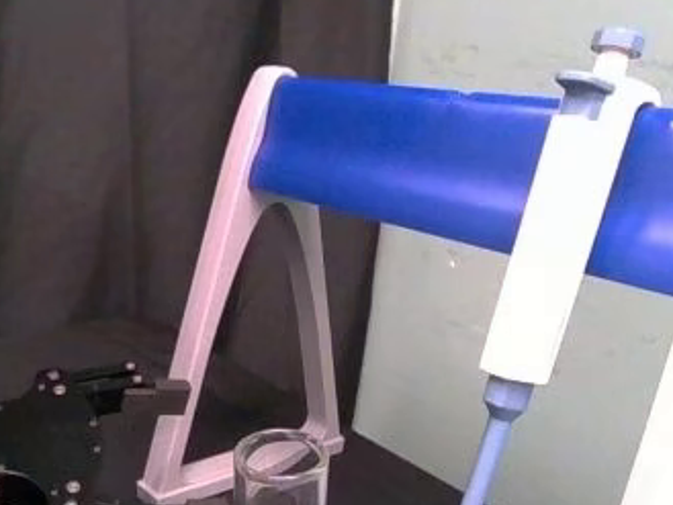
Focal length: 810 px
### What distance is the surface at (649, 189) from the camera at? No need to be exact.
~328 millimetres.

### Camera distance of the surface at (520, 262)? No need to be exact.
~325 millimetres.

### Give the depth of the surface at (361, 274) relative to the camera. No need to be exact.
~1037 millimetres.

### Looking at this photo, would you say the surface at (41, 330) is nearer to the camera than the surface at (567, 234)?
No.

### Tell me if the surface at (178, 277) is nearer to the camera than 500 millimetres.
No.

